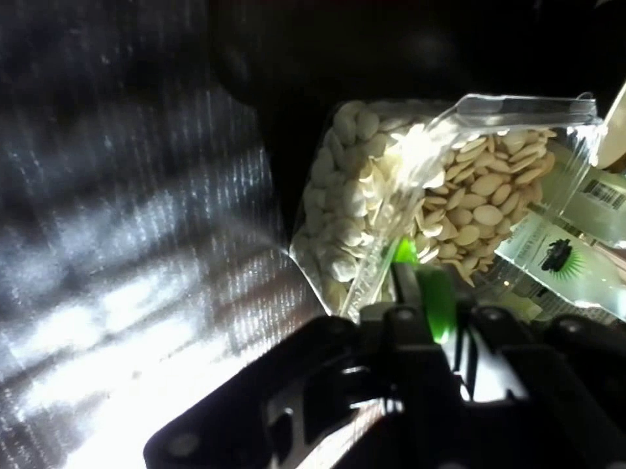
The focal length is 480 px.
Which sits closer to the camera, pixel (177, 34) or pixel (473, 310), in this frame? Tell me briefly.
Answer: Of pixel (473, 310) and pixel (177, 34), the one nearer the lens is pixel (473, 310).
What's the extra depth of pixel (456, 81) beyond pixel (124, 290)? Roughly is fine. Tell me briefly.
Answer: The depth of pixel (456, 81) exceeds that of pixel (124, 290) by 7cm.
Kindly provide the distance between pixel (177, 34) and pixel (124, 290). Roughly is fine. Tell me briefly.
Answer: The distance separating pixel (177, 34) and pixel (124, 290) is roughly 11cm.
What's the distance from my viewpoint to pixel (499, 294)? Roughly is fine. Tell me briefly.
Answer: The estimated depth of pixel (499, 294) from the camera is 41cm.
